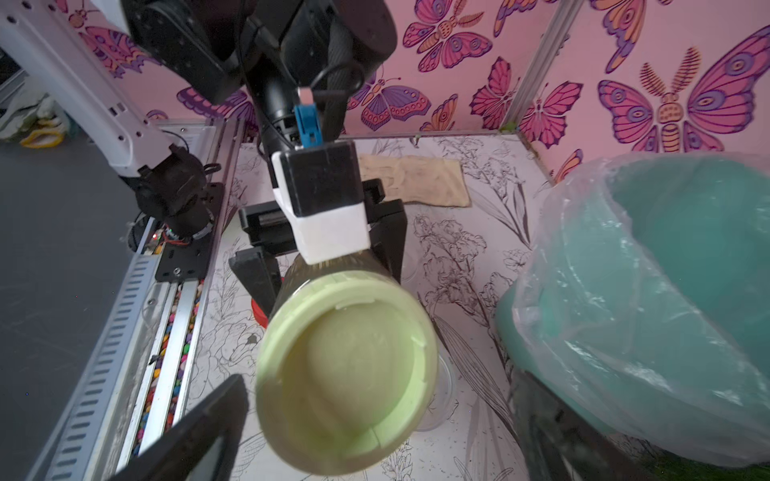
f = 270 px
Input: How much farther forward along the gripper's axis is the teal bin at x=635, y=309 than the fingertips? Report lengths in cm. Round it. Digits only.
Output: 9
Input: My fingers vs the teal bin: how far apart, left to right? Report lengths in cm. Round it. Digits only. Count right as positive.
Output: +18
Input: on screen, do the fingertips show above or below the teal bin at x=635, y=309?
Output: below
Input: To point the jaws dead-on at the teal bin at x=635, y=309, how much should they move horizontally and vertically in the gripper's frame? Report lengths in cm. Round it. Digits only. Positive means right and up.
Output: (+18, -4)
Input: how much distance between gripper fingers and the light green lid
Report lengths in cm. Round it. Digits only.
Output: 2
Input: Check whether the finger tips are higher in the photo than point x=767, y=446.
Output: yes
